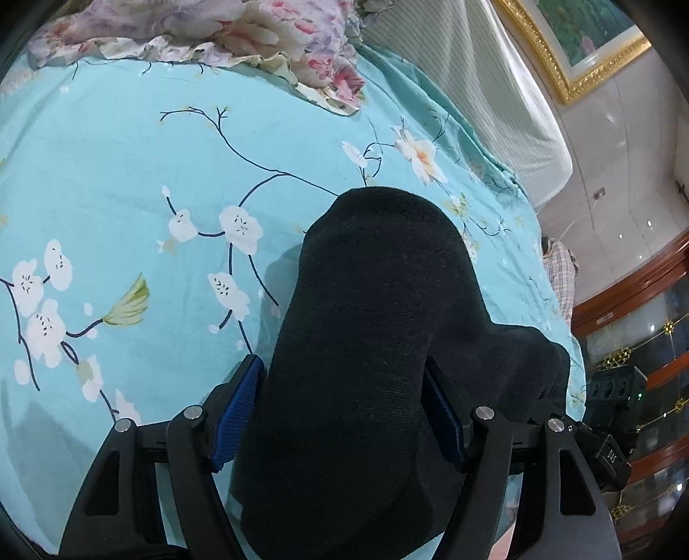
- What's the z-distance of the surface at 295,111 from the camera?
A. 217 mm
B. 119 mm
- A.
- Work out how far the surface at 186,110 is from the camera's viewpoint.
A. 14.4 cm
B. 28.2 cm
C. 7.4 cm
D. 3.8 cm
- A.
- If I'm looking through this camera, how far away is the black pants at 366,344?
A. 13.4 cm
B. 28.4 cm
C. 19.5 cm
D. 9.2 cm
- D.
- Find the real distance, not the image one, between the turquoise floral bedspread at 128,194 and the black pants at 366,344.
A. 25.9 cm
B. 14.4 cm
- B.
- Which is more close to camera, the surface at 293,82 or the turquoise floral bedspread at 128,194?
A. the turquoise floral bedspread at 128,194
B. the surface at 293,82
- A.
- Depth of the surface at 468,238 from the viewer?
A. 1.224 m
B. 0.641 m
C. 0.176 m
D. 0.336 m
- D.
